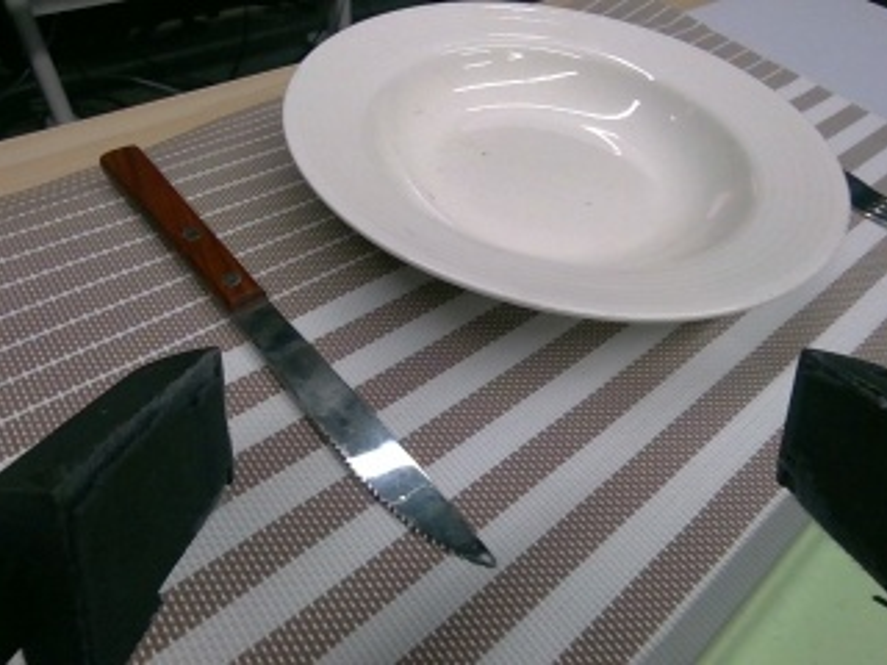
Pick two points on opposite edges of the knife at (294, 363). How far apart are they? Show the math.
Real size ≈ 1.3 cm
Edges: (279, 377), (312, 348)
Apparent size = √((312 − 279)² + (377 − 348)²) = 44 px
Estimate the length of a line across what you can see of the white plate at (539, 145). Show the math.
Real size ≈ 19.8 cm
Edges: (290, 93), (844, 231)
Apparent size = √((844 − 290)² + (231 − 93)²) = 571 px
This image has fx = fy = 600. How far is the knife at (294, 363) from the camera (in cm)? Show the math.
Distance = focal length × real size / apparent size = 600 × 1.3 / 44 = 17.7 cm
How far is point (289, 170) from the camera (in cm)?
24.7
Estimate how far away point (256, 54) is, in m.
1.515
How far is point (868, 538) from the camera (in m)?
0.078
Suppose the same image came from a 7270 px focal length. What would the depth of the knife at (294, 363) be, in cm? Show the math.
Distance = focal length × real size / apparent size = 7270 × 1.3 / 44 = 214.8 cm
